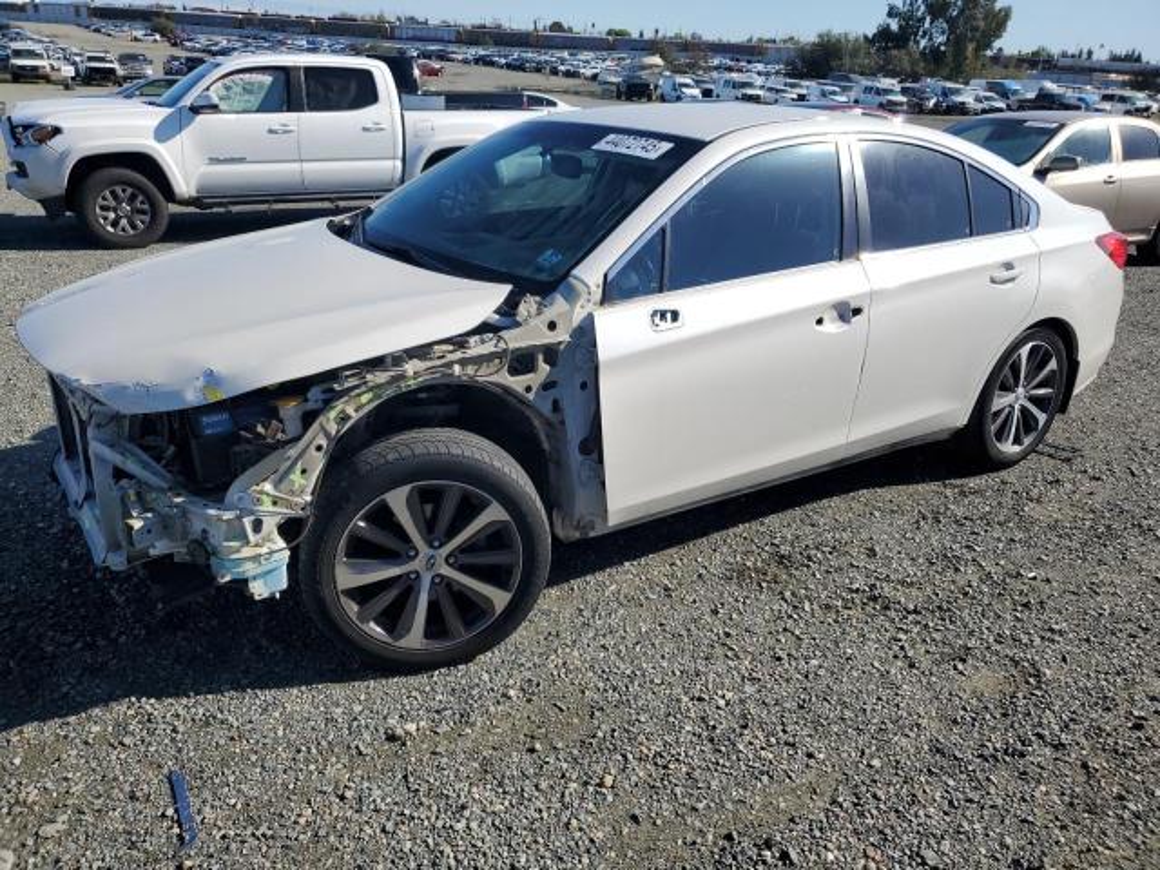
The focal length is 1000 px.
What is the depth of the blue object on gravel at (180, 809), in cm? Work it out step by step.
Opposite edges: (175, 769), (190, 848)
Physical size ≈ 21.7 cm
Size in the image = sqrt((190 - 175)^2 + (848 - 769)^2) = 80 px
Depth = focal length * physical size / size in the image = 1000 * 21.7 / 80 = 271.2 cm
